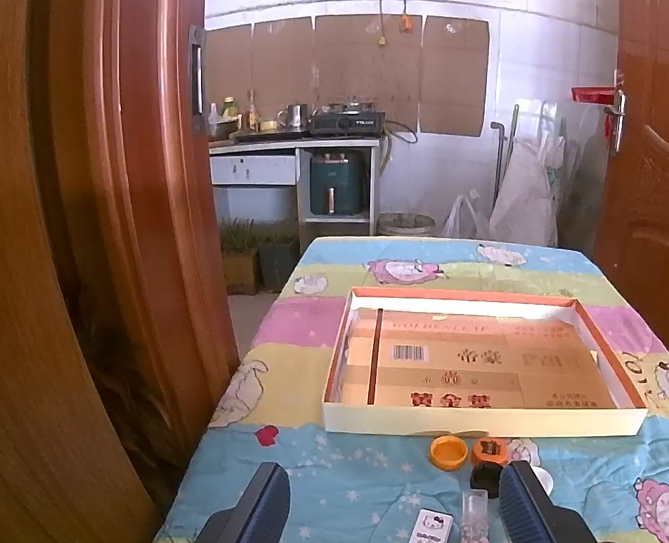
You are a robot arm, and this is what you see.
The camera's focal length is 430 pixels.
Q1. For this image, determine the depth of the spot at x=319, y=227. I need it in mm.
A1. ~2023mm.

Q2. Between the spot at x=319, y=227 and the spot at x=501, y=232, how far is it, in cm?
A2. ~82.4cm.

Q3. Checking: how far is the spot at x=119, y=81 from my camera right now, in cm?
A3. ~25.2cm.

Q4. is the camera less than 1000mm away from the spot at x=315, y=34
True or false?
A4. False.

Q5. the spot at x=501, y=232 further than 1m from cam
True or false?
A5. True.

